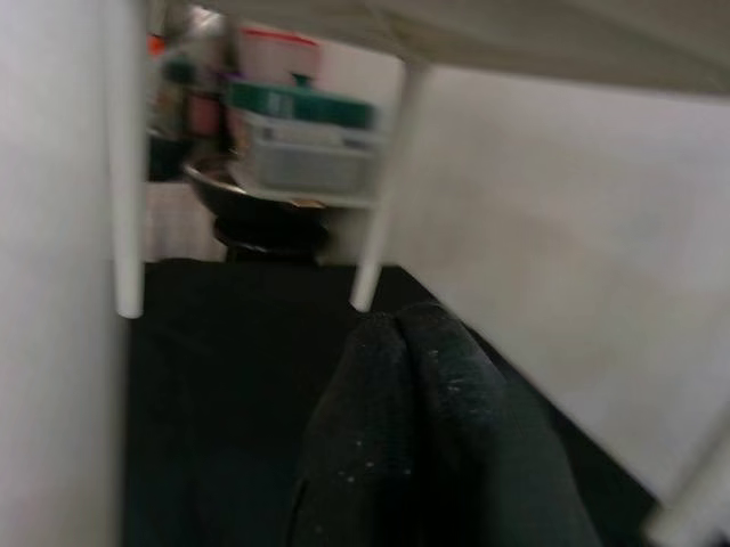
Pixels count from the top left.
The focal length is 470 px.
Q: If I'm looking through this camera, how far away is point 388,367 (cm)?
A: Approximately 7.0 centimeters.
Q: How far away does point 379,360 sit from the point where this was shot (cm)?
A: The camera is 7.2 centimeters from point 379,360.
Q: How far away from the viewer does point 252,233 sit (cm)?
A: 85.6 centimeters, roughly.
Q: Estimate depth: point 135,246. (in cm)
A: Roughly 50.0 centimeters from the viewpoint.
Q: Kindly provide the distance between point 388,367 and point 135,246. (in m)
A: Looks like 0.503 meters.
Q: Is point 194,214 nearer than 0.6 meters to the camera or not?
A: No.
